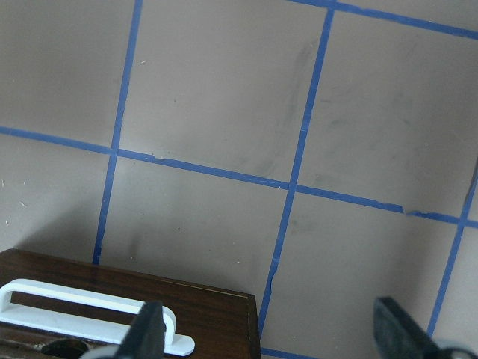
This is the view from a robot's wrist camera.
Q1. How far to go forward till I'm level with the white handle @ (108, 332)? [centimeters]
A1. 14.9 cm

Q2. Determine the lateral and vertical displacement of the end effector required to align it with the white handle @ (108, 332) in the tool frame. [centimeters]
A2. 13.6 cm to the left and 9.9 cm down

